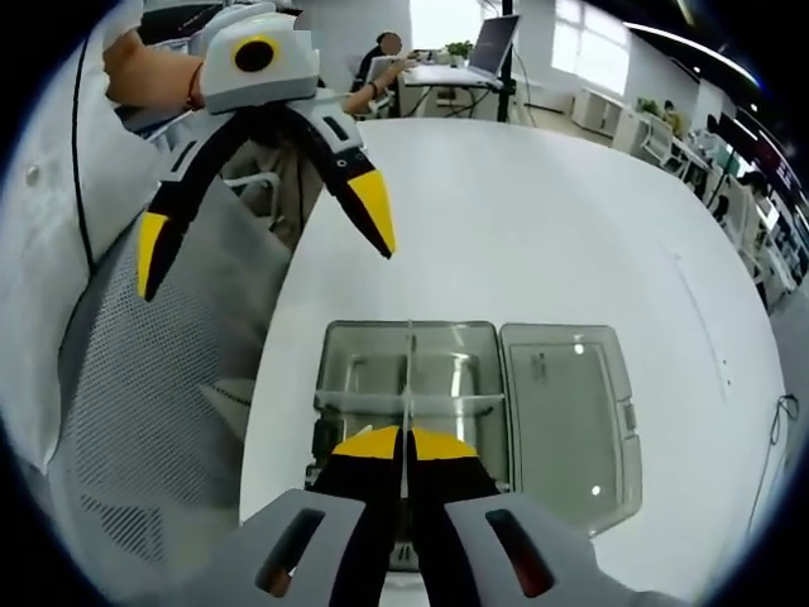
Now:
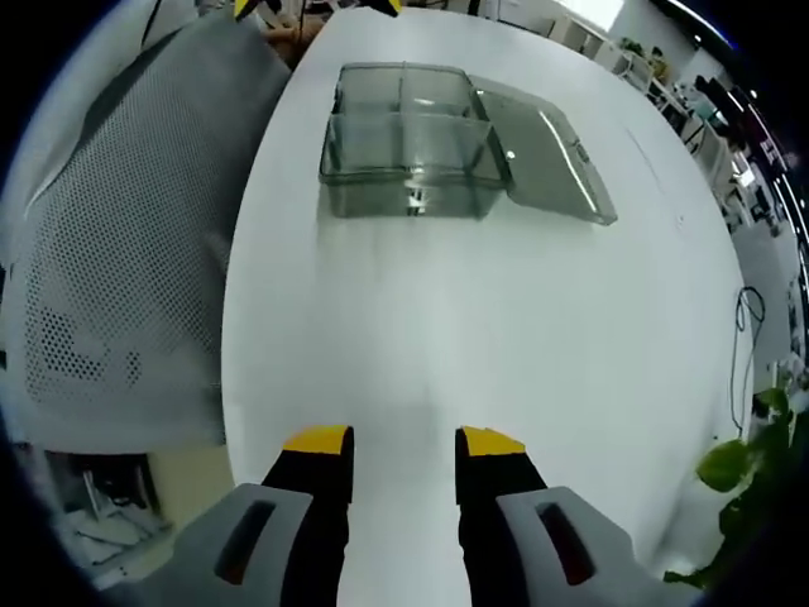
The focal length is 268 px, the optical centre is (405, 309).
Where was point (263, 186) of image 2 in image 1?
[259, 471]
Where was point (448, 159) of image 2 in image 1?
hidden
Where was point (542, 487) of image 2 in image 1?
on the gripper
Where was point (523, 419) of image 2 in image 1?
out of view
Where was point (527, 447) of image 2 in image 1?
out of view
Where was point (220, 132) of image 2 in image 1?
[208, 368]
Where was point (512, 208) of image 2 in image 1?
hidden
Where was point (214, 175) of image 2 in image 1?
[210, 428]
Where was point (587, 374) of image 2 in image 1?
out of view
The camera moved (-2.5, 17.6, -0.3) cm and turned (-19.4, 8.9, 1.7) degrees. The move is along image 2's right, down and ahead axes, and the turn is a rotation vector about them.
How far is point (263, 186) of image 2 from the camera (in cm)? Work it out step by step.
Same point in image 1: (259, 471)
Lens distortion: too large to triangulate
Depth by eye ≈ 18.0 cm
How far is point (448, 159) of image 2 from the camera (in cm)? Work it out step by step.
Same point in image 1: hidden, so can't triangulate
Depth by eye ≈ 18.8 cm
